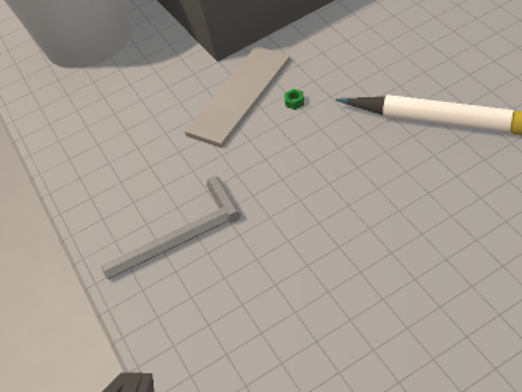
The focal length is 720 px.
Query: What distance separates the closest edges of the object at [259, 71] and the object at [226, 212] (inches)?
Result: Approx. 0.9 in.
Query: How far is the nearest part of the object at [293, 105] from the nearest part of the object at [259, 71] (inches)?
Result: Approx. 0.5 in.
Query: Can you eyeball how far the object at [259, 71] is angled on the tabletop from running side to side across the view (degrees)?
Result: Approx. 59 degrees.
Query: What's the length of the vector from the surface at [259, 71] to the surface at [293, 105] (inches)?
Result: Approx. 1.4 in.
